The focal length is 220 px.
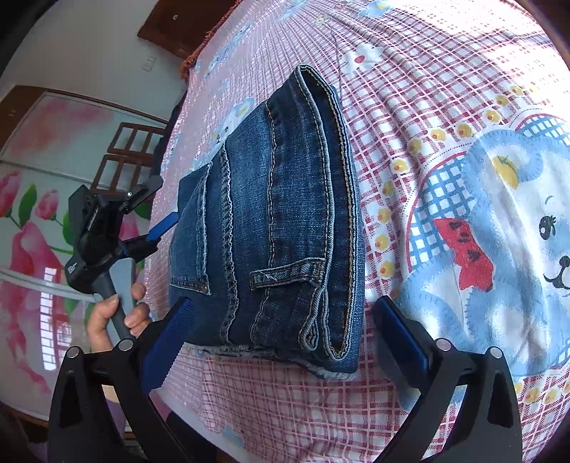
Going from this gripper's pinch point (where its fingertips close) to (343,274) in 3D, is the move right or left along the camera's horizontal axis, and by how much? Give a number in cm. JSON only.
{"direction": "right", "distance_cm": 2.5}

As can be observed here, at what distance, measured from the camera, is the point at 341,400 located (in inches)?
4.24

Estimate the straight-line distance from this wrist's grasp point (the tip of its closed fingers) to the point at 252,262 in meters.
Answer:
0.032

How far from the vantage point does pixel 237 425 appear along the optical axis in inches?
6.63

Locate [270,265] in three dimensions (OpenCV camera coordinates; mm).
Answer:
(-8, 15, 125)

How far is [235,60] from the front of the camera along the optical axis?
410mm

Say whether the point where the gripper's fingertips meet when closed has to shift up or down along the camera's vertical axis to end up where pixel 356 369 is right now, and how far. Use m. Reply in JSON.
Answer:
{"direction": "down", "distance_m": 0.035}

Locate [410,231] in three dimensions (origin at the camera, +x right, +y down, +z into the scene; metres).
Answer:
(0.065, -0.004, 0.101)

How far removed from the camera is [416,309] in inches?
3.50

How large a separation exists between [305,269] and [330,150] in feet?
0.203

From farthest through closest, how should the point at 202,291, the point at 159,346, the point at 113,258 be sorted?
1. the point at 113,258
2. the point at 202,291
3. the point at 159,346

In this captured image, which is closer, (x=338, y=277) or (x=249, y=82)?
(x=338, y=277)

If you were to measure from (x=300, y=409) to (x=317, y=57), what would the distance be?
0.335 meters

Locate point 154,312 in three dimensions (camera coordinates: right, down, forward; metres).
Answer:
(-0.319, 0.178, 0.445)

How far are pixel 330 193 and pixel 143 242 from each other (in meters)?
0.275

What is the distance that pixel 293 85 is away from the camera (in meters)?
0.114

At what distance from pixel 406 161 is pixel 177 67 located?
2.077m

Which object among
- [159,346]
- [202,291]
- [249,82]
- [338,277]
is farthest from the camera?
[249,82]

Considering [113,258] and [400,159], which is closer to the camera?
[400,159]

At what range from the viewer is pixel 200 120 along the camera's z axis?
0.466 m

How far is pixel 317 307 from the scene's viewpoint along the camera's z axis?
0.092m

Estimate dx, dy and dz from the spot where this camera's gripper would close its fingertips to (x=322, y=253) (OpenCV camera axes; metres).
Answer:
(0.016, -0.030, -0.029)

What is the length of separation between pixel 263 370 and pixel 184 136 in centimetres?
64.4

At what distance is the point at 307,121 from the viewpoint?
0.112 m

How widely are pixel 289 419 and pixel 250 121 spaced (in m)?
0.233

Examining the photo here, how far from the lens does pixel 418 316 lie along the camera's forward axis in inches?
3.49
